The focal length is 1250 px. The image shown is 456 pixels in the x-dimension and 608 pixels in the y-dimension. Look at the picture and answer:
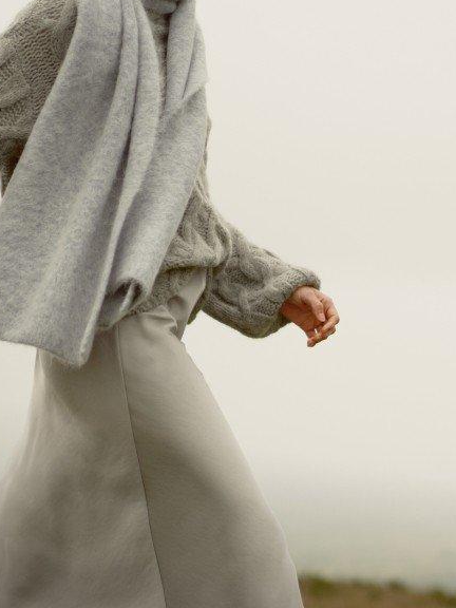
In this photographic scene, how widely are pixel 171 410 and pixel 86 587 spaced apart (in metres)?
0.49

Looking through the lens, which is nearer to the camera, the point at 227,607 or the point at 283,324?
the point at 227,607

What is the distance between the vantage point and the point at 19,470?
3101 millimetres

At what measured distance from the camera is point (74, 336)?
2.87 m

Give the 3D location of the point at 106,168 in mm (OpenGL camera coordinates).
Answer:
(-294, 326, -3013)

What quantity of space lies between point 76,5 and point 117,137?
369 millimetres

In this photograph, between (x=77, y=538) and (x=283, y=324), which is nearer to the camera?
(x=77, y=538)

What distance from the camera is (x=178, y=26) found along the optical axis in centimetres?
332

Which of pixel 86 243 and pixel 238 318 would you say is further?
pixel 238 318

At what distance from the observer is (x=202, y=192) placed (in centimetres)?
334

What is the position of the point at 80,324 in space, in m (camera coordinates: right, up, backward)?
(-0.34, -0.05, -2.89)

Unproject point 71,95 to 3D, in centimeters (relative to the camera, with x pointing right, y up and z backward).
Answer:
(-39, 51, -307)

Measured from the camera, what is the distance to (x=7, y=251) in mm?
3018

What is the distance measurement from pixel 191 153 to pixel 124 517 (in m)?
0.92

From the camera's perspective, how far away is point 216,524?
9.62 ft

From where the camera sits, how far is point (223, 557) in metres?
2.92

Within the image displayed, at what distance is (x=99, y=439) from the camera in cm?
298

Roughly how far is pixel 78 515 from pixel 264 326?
2.66ft

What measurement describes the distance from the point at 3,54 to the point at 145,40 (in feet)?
1.17

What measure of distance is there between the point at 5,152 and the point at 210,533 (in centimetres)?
108

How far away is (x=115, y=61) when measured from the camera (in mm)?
3118
